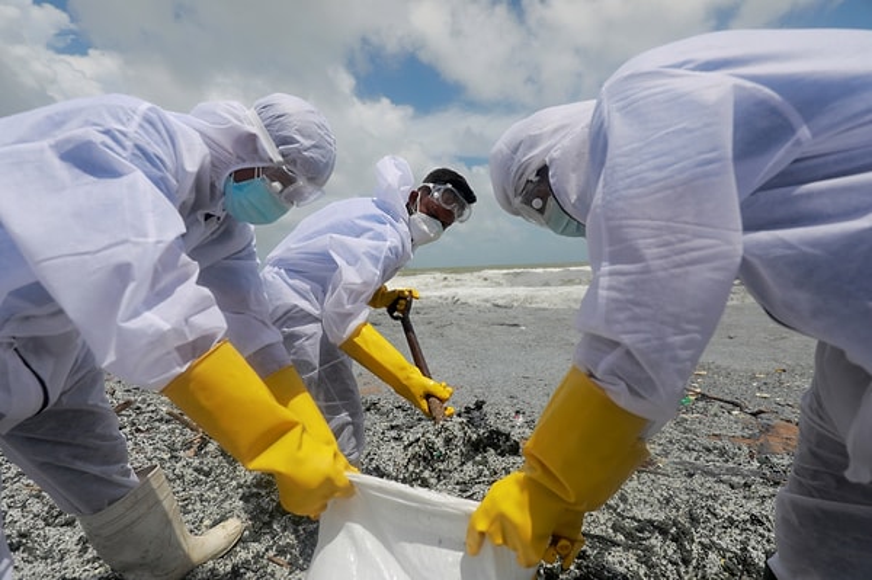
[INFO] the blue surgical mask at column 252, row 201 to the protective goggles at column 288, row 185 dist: 0.10m
